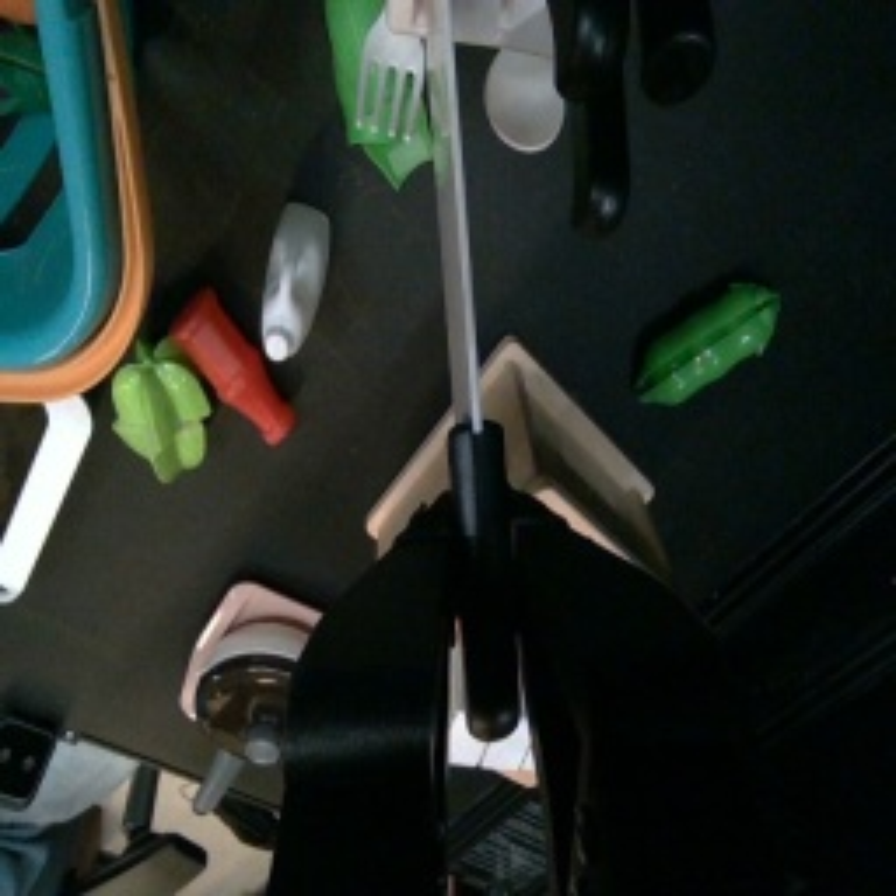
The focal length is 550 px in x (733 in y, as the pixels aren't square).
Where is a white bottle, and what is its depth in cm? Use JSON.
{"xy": [299, 250], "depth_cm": 26.4}
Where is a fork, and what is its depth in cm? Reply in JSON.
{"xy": [393, 99], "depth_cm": 25.0}
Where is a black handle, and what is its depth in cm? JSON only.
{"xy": [477, 460], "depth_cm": 11.3}
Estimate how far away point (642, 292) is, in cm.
33.1
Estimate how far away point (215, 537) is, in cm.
39.7
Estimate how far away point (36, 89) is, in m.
0.237
